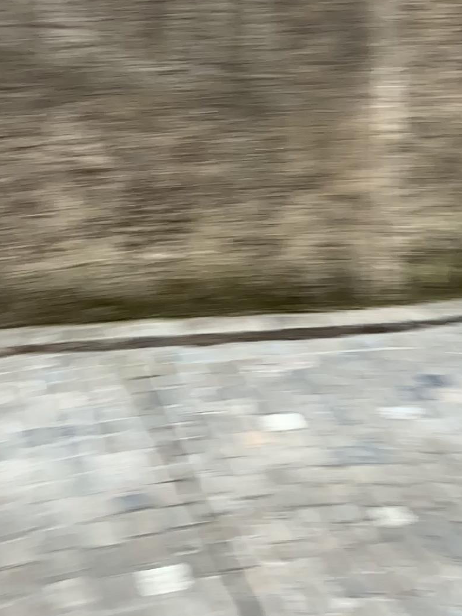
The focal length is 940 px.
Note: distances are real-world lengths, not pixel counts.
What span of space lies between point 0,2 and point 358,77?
126 centimetres

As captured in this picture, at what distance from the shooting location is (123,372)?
122 inches

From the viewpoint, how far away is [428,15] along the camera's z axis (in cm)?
337

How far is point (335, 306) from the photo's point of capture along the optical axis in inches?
142

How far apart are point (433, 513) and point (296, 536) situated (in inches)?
14.2

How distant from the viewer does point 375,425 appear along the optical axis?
2.81 meters

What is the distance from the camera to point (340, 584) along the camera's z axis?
2.12 m

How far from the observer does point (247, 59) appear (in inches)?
128

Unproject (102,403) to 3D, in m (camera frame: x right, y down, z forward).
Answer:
(-0.39, 0.29, 2.90)

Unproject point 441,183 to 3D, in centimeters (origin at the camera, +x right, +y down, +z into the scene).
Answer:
(81, -48, 357)

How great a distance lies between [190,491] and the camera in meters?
2.46

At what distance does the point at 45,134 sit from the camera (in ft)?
10.5

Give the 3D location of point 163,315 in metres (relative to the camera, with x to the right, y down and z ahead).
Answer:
(-0.25, 0.03, 3.49)

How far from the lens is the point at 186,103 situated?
10.7 feet
